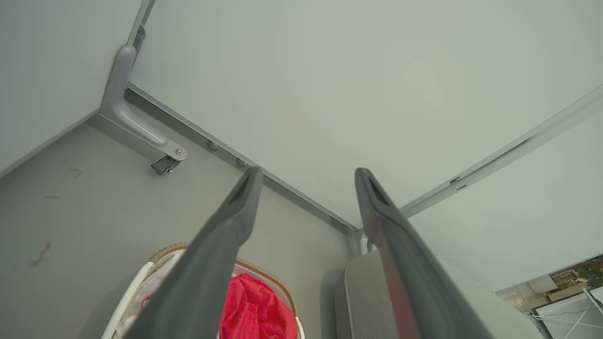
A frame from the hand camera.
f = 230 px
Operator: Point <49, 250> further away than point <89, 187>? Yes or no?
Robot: No.
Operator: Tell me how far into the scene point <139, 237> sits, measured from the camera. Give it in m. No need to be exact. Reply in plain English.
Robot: Somewhere near 0.48 metres.
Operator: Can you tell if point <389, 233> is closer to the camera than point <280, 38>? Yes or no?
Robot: Yes.
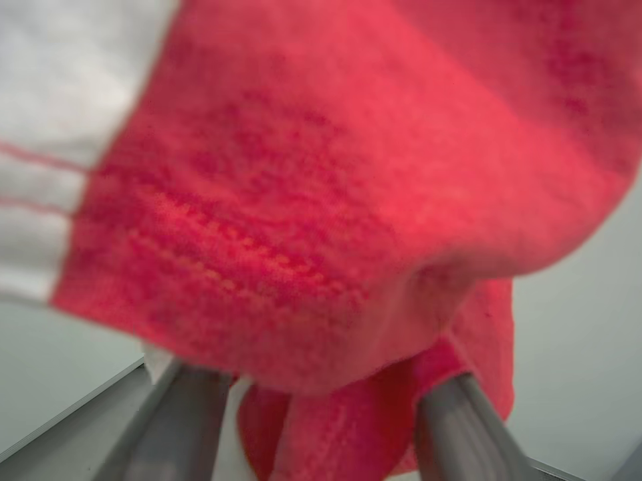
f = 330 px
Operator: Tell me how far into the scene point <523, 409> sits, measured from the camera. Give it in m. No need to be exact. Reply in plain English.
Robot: Somewhere near 0.60 metres.
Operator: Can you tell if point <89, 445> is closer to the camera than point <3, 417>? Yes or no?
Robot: No.
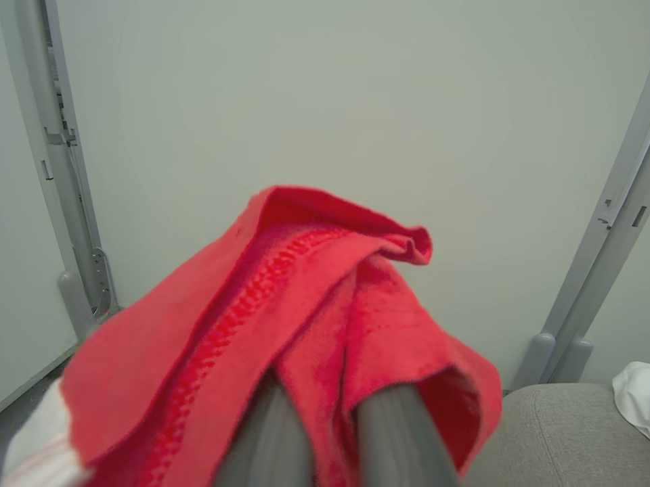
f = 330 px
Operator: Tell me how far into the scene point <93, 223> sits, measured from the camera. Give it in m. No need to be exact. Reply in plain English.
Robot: Somewhere near 0.74 metres.
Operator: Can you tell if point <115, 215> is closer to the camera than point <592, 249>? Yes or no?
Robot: No.
